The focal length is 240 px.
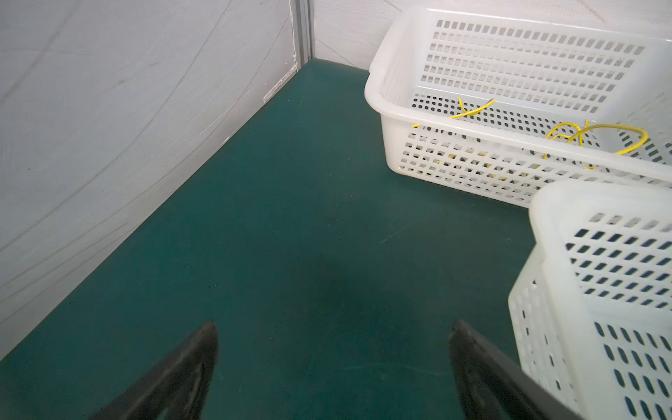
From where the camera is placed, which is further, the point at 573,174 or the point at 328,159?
the point at 328,159

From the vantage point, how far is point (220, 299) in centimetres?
21.1

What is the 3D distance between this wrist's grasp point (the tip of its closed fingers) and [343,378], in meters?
0.11

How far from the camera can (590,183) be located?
14.9 cm

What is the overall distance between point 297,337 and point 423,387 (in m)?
0.10

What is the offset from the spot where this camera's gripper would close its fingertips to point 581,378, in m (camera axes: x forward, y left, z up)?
(-0.003, -0.098, -0.015)

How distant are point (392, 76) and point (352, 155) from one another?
0.318 ft

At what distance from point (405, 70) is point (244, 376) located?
0.38 m

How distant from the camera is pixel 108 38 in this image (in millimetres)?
204

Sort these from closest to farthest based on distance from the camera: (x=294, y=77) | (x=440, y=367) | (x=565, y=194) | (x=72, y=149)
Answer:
1. (x=565, y=194)
2. (x=440, y=367)
3. (x=72, y=149)
4. (x=294, y=77)

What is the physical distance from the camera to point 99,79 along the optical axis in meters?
0.21

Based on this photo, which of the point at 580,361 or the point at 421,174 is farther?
the point at 421,174

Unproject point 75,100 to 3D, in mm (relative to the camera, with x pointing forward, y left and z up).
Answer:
(195, 214, 80)

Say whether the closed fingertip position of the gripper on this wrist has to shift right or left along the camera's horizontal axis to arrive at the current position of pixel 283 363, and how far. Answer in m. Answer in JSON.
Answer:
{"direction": "left", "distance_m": 0.038}

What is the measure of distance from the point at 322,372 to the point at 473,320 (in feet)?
0.43

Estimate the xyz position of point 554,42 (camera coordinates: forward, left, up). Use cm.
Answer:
(30.6, -29.1, 19.5)

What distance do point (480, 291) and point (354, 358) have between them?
125 millimetres

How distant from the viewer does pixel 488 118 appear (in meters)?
0.35

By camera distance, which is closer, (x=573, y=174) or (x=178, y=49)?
(x=573, y=174)

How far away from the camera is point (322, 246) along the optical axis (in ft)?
0.78

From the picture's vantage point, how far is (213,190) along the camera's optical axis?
28.1 cm

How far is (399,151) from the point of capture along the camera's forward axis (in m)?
0.25

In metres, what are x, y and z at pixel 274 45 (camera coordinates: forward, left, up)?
(0.411, 0.101, 0.257)

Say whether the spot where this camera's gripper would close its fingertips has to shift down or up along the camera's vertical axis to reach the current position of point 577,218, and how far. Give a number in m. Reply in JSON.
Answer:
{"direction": "up", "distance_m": 0.041}

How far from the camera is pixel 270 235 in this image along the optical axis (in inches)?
9.73

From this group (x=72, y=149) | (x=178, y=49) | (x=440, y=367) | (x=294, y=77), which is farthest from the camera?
(x=294, y=77)

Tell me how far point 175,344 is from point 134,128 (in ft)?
0.67
